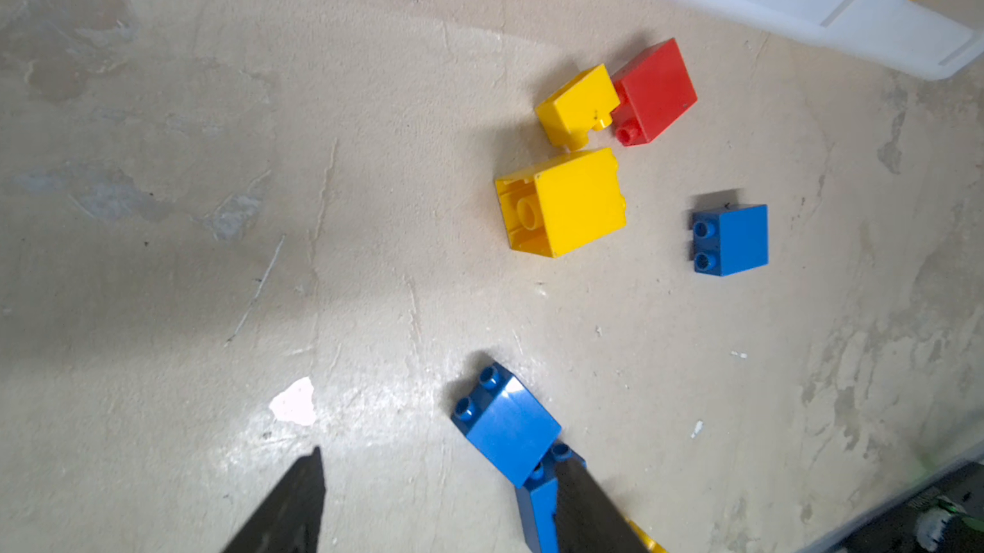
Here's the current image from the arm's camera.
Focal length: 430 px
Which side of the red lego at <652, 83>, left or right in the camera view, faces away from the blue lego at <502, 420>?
right
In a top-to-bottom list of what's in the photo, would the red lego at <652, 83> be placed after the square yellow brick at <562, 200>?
no
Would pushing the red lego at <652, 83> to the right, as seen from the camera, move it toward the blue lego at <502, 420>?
no
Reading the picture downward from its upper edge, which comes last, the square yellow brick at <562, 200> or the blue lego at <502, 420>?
the blue lego
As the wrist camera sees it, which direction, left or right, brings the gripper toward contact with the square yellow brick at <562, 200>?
right
